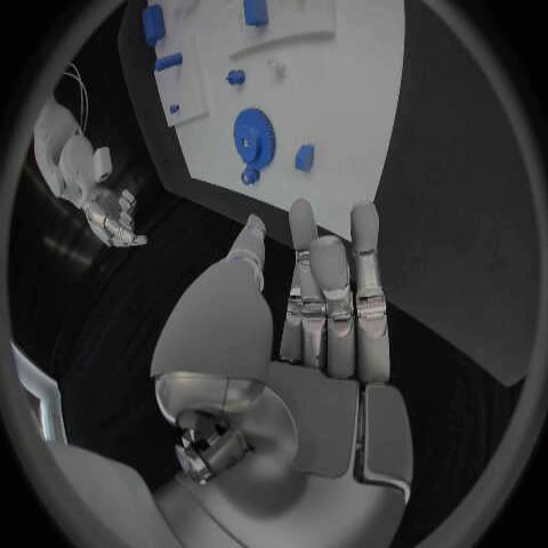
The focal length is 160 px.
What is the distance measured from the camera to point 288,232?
9.74 inches

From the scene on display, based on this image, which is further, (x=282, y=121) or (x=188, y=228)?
(x=188, y=228)

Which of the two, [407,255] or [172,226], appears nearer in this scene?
[407,255]

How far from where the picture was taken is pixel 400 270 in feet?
0.51

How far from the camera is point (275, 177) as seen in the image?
18.6 centimetres

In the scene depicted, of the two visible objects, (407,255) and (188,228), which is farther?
(188,228)

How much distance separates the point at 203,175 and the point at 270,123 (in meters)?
0.21

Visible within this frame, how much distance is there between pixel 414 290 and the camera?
15.2 cm

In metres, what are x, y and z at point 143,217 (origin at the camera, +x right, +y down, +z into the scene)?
(-1.087, -0.358, 0.948)

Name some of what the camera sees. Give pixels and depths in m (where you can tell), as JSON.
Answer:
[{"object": "small blue block", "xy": [305, 158], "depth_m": 0.127}, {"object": "blue gear", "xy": [254, 136], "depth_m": 0.144}, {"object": "board", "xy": [343, 102]}, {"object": "tiny blue peg", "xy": [236, 78]}]

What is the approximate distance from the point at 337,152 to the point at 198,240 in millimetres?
1000

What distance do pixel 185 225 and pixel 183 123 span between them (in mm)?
1025

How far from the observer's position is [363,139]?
10.5cm

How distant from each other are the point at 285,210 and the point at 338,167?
0.332ft

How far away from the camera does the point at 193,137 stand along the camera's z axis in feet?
0.73

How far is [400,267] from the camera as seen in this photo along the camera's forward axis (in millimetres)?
154

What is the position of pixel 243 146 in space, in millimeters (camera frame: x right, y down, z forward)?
(-40, -120, 159)

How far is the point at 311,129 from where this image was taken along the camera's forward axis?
0.411 ft
